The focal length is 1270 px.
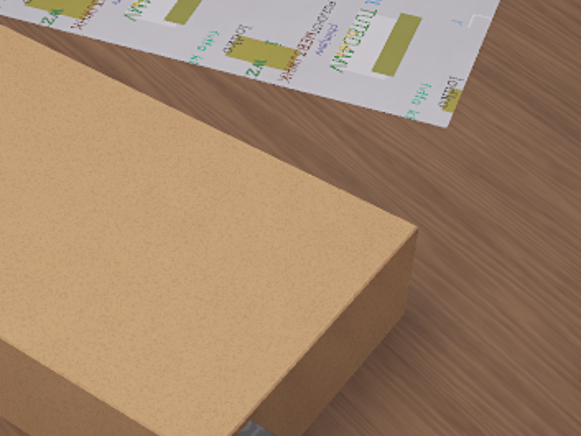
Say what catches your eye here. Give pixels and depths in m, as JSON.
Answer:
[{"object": "box", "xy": [79, 255], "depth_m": 0.492}]

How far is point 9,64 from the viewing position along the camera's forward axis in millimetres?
577

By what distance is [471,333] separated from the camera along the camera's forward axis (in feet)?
1.79

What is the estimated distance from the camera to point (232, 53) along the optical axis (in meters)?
0.68

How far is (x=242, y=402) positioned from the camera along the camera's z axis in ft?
1.46

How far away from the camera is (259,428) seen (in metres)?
0.41
